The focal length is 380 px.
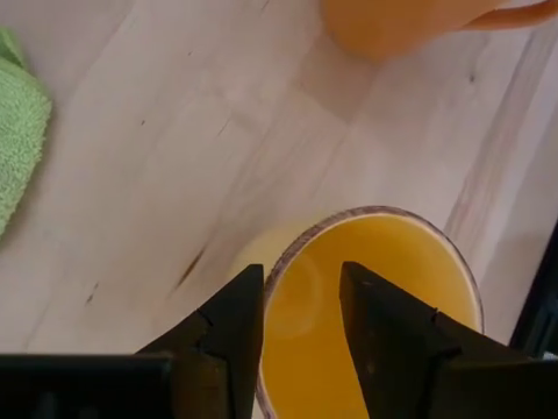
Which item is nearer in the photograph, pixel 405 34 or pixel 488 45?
pixel 405 34

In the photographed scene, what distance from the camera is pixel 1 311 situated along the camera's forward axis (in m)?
0.170

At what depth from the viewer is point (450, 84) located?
0.271 metres

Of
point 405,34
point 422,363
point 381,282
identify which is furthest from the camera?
point 405,34

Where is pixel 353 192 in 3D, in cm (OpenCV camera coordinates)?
(4.7, -1.1, 24.1)

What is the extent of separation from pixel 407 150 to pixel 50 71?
21.6cm

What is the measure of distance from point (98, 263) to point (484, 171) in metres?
0.263

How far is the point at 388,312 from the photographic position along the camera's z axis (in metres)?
0.072

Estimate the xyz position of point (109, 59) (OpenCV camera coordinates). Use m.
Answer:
(-0.089, -0.079, 0.194)

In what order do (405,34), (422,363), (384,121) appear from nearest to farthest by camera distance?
(422,363) < (405,34) < (384,121)

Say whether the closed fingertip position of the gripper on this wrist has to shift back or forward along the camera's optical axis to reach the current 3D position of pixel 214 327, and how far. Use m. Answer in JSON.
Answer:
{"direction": "back", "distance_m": 0.044}

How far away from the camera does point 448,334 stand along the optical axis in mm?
64

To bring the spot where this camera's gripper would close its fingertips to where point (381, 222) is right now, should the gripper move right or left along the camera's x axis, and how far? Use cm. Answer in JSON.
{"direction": "right", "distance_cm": 3.2}

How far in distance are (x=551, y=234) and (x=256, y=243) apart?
239 mm

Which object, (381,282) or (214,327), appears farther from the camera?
(381,282)

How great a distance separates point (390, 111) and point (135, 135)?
16.2 centimetres

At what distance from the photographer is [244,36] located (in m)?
0.220

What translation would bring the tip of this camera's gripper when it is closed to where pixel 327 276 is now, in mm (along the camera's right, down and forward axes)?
(22, 17, 100)

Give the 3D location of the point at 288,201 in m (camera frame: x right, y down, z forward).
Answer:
(0.006, -0.004, 0.225)

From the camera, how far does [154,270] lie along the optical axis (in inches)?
7.76

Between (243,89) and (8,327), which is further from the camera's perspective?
(243,89)

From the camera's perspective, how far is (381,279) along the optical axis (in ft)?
0.294

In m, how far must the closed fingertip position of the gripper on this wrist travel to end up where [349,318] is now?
0.023

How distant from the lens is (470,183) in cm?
27.4

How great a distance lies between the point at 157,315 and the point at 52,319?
0.050 meters

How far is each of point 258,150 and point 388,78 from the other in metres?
0.105

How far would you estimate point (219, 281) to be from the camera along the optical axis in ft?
0.686
